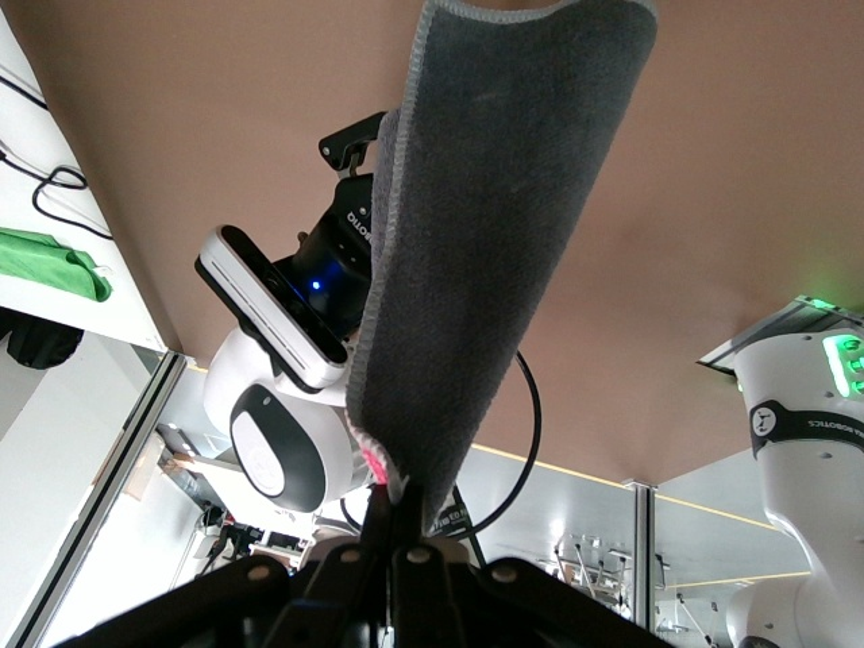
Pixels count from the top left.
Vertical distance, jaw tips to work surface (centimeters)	41.2
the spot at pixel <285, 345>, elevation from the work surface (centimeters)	30.4
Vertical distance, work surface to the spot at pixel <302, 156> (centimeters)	0.0
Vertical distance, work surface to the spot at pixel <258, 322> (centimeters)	29.3
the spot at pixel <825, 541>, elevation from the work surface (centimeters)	26.7
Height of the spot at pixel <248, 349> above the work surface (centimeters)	28.4
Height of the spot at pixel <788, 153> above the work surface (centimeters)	0.0
